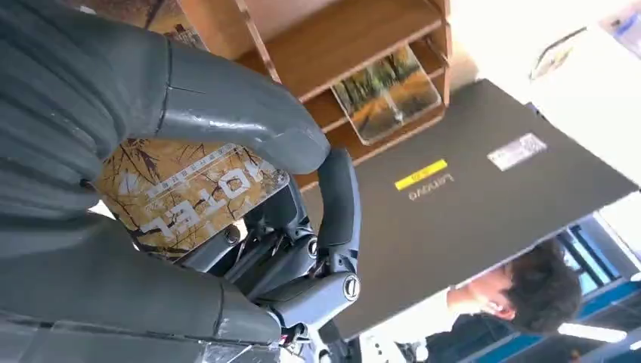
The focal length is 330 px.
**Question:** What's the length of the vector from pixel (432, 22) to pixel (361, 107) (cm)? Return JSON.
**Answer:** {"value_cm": 7.6}

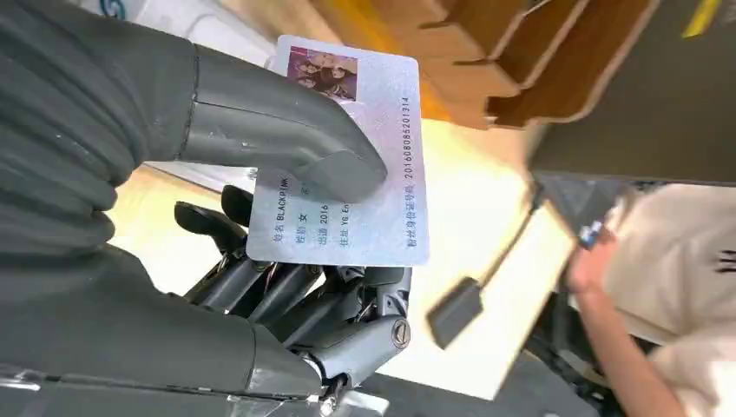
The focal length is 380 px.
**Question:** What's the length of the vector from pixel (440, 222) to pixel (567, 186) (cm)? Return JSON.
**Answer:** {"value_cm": 20.4}

